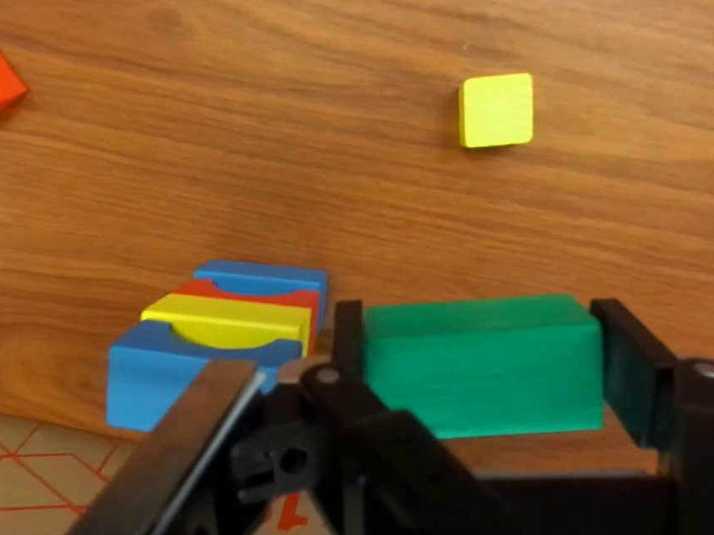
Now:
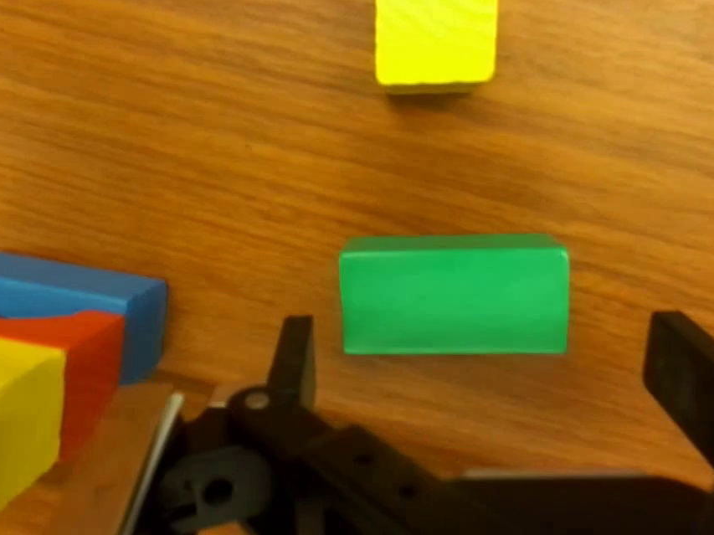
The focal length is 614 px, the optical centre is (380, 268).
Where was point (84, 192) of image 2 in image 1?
[272, 218]
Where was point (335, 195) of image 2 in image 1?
[432, 210]
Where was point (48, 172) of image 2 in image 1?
[248, 207]
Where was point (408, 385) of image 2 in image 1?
hidden
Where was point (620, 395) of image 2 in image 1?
hidden
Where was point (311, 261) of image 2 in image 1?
[418, 252]
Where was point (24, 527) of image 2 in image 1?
hidden
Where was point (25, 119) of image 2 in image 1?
[234, 175]
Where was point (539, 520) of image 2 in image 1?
on the gripper
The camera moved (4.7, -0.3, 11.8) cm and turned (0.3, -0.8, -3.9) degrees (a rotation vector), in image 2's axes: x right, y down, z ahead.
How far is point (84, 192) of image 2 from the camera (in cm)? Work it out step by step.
Match in image 1: (272, 218)
Lens distortion: small
Without the rotation = (272, 218) rotated by (-0.3, 0.8, 3.9) degrees = (284, 214)
Parallax in x = 284 - 84 = 200 px
Pixels from centre = 284 - 380 = -96 px
Depth = (focal length · move right - pixels from centre · move ahead) / parallax = (614 · 4.7 - (-96) · 11.8) / 200 = (2885.8 - (-1132.8)) / 200 = 4018.6 / 200 = 20.1 cm
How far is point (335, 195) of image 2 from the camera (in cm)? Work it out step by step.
Match in image 1: (432, 210)
Lens distortion: small
Without the rotation = (432, 210) rotated by (-0.3, 0.8, 3.9) degrees = (444, 217)
Parallax in x = 444 - 335 = 109 px
Pixels from centre = 444 - 380 = 64 px
Depth = (focal length · move right - pixels from centre · move ahead) / parallax = (614 · 4.7 - 64 · 11.8) / 109 = (2885.8 - 755.2) / 109 = 2130.6 / 109 = 19.5 cm
